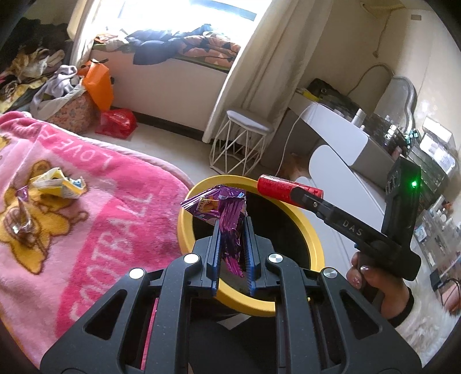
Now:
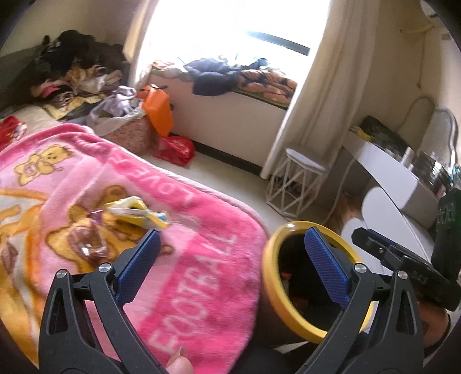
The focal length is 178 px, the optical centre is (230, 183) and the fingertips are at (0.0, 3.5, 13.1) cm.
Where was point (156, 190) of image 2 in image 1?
[77, 159]
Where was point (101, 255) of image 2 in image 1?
[27, 230]
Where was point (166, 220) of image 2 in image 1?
[81, 185]
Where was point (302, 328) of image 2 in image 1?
[229, 298]
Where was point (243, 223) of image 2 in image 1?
[162, 181]
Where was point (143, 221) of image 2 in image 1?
[61, 190]
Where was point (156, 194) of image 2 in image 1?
[77, 163]
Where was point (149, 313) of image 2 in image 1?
[67, 285]
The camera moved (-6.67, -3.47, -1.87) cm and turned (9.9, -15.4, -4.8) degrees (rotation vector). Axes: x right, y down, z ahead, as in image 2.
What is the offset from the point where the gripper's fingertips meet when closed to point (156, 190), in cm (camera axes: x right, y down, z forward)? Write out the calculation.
Match in image 1: (77, 159)
Lens distortion: too large to triangulate
Depth ≈ 34.8 cm
Right of the camera ≈ -15.5 cm
Down from the camera ≈ 1.5 cm
From the fingertips = (right, down, depth) - fingertips = (-15.5, 1.5, 34.8) - (0.0, 3.5, 13.1) = (-15.5, -2.0, 21.7) cm
Would the fingertips close on that exact spot? no
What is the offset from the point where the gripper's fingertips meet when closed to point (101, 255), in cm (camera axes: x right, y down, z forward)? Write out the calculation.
Match in image 1: (27, 230)
Lens distortion: too large to triangulate
Depth ≈ 19.2 cm
Right of the camera ≈ -18.7 cm
Down from the camera ≈ 10.5 cm
From the fingertips = (right, down, depth) - fingertips = (-18.7, 10.5, 19.2) - (0.0, 3.5, 13.1) = (-18.7, 7.0, 6.1) cm
Would the fingertips close on that exact spot? no
